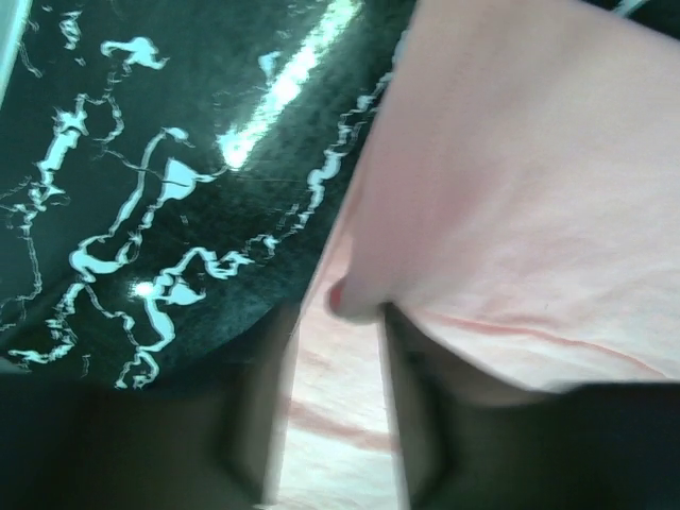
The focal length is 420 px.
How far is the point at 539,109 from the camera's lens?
13.2 centimetres

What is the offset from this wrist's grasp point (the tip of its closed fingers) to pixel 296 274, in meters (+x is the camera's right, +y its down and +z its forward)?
(-0.018, -0.012, 0.040)

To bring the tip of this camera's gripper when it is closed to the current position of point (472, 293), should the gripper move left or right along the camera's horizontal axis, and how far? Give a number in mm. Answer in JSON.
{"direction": "right", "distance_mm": 58}

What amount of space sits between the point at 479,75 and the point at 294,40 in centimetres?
6.2

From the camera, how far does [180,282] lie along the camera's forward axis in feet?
0.667

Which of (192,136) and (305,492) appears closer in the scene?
(192,136)

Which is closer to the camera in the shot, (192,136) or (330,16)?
(330,16)

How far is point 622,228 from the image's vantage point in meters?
0.152

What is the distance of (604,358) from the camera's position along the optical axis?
0.186 metres

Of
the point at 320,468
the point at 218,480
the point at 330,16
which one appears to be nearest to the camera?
the point at 218,480

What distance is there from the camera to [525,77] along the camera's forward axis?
0.419 feet

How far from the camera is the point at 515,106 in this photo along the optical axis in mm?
133

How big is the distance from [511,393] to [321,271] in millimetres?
122

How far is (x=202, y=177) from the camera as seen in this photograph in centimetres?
17.1

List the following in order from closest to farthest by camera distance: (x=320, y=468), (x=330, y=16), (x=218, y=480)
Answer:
(x=218, y=480)
(x=330, y=16)
(x=320, y=468)

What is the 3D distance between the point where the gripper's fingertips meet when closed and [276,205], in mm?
53

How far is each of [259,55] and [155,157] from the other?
0.062m

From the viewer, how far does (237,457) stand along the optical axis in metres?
0.070

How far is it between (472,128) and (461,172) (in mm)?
16

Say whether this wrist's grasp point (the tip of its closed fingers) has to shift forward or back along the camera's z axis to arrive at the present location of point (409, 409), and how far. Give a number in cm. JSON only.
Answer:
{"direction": "back", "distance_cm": 6.5}

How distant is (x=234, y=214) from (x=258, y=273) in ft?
0.102

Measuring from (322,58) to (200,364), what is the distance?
0.106 m

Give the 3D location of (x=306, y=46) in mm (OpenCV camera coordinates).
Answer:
(-12, -71, 138)

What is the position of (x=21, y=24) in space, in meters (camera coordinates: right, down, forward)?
(-0.117, -0.086, 0.150)

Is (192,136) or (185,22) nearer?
(185,22)

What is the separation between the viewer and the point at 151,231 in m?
0.190

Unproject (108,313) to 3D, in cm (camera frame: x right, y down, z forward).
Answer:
(-12.7, 3.0, 22.5)
